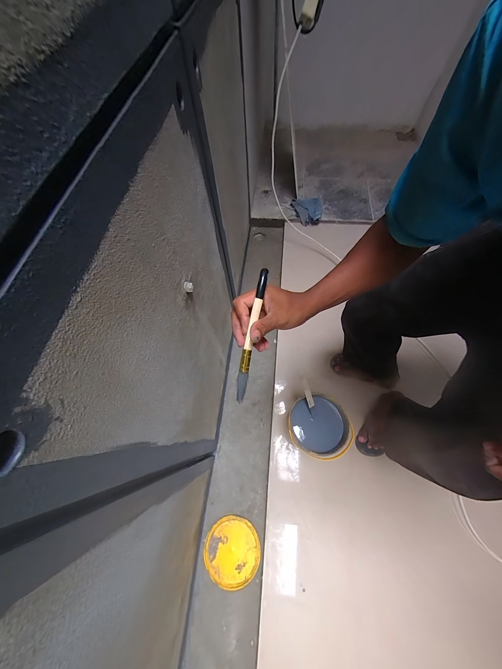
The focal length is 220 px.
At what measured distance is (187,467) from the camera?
56.5 cm

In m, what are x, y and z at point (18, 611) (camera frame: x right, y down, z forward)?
(-0.181, 0.215, 0.174)

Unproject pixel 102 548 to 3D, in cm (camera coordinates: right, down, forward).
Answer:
(-17.6, 25.4, 26.5)

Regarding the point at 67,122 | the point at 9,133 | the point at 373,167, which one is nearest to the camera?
the point at 9,133

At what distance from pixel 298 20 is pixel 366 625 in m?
1.859

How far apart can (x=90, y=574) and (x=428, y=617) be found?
99.5cm

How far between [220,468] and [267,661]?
49.4 centimetres

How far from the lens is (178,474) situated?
498 mm

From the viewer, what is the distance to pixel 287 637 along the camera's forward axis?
643mm

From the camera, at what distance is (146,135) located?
10.70 inches

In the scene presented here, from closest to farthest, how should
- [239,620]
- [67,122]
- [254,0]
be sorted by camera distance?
[67,122], [239,620], [254,0]

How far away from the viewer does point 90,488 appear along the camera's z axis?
0.238 meters

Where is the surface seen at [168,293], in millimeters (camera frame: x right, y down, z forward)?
(-138, -69, 374)

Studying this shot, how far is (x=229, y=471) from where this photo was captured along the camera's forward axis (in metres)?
0.861

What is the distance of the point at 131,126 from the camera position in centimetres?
24.8

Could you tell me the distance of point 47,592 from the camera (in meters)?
0.197

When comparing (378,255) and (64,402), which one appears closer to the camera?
(64,402)

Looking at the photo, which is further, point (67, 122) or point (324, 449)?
point (324, 449)

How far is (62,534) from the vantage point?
0.682 feet

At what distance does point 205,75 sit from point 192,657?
1591mm

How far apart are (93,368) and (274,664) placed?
1.001 metres

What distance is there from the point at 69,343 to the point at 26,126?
156 millimetres

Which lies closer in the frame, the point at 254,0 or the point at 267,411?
the point at 267,411
